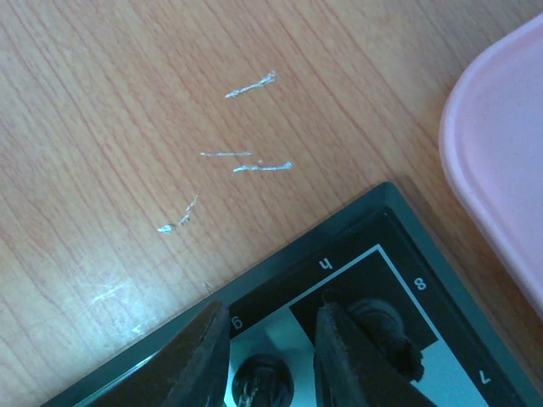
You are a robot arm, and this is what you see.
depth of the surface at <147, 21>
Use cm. It's roughly 12.3 cm from the lens.
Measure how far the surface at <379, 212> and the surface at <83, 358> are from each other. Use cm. My estimate is 11.5 cm.
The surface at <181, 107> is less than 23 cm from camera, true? yes
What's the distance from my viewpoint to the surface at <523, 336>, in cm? Close to 11.0 cm.
